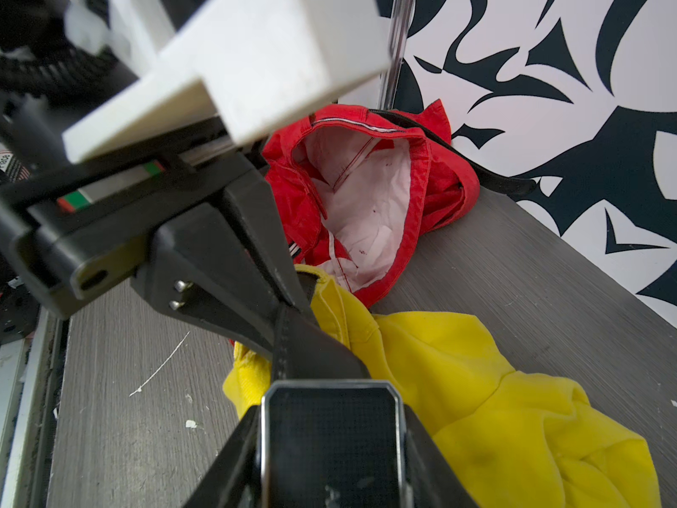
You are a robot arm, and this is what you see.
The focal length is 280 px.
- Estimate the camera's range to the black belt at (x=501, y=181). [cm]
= 55.4
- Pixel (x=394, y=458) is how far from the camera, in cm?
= 6.8
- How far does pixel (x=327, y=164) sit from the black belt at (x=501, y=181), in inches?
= 14.0
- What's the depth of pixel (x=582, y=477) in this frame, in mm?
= 193
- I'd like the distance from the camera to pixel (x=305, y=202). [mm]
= 403
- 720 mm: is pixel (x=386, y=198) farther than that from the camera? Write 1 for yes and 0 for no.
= 0
